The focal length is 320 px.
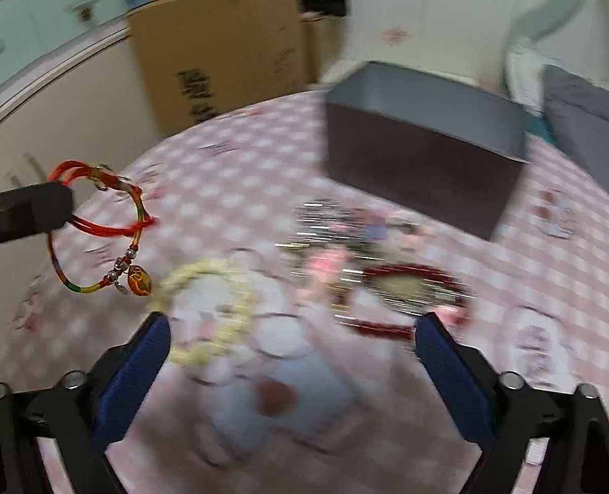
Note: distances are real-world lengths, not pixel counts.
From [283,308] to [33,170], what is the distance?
0.83 meters

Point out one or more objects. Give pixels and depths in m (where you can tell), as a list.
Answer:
- dark red bead bracelet (410, 300)
- cream bead bracelet (211, 300)
- pink checked tablecloth (522, 294): 0.161 m

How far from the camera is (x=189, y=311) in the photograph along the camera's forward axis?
6.80 inches

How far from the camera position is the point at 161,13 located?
602 millimetres

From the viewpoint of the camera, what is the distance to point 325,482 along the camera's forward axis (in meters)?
0.11

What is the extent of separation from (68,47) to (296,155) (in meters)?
0.92

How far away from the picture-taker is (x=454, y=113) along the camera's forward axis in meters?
0.22

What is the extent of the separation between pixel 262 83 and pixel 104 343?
2.439 ft

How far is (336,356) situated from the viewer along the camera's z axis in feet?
0.50

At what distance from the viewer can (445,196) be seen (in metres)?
0.18

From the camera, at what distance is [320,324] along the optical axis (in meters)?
0.17

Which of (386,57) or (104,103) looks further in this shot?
(386,57)

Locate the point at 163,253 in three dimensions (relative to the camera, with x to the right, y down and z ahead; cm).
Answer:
(-9.6, 0.5, 20.1)

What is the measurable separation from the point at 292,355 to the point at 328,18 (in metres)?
1.24

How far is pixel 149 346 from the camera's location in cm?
9.2

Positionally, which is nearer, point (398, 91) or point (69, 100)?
point (398, 91)

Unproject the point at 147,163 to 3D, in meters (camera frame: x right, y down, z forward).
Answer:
(-0.150, -0.079, 0.270)

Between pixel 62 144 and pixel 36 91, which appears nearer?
pixel 36 91
